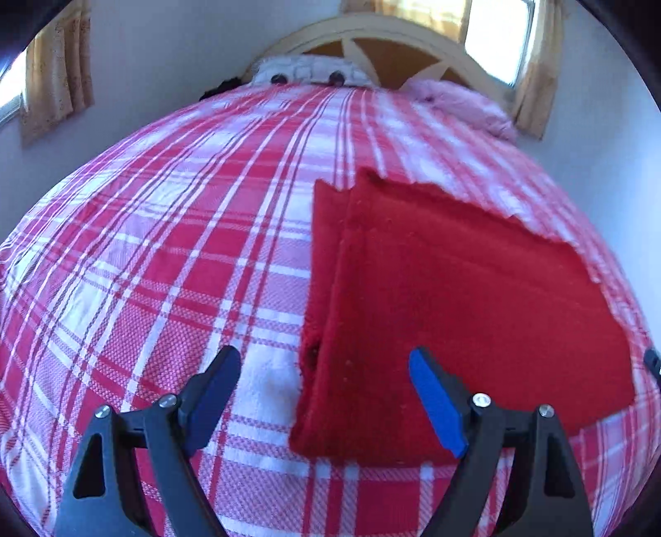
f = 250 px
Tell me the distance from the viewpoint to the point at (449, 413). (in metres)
0.068

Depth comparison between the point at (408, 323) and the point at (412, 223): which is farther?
point at (412, 223)

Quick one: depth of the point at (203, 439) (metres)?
0.066

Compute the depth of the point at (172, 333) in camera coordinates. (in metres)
0.129

